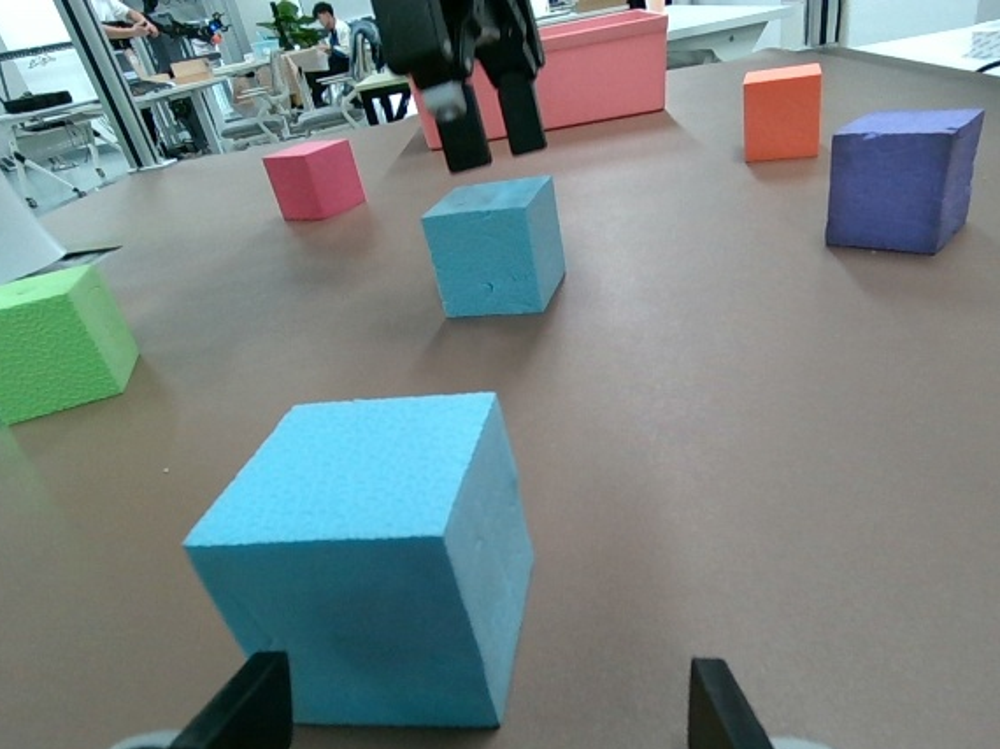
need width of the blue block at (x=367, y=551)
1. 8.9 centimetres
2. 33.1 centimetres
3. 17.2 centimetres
1.
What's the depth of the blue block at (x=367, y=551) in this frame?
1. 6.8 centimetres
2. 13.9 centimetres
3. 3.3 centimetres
2.
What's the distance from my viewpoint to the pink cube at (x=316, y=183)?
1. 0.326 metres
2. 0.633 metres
2.
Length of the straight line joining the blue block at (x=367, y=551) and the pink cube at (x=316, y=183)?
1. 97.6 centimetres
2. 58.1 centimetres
2.
